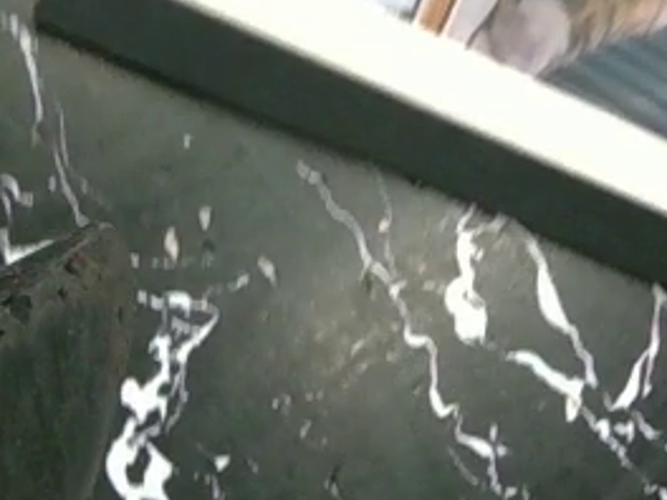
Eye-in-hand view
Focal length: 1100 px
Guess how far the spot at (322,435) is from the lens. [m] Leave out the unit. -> 0.335
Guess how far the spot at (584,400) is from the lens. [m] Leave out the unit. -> 0.355
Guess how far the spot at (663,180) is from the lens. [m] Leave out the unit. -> 0.344
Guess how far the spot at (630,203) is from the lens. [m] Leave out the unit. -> 0.345
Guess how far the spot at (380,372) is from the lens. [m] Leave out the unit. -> 0.338
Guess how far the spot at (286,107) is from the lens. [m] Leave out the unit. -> 0.321
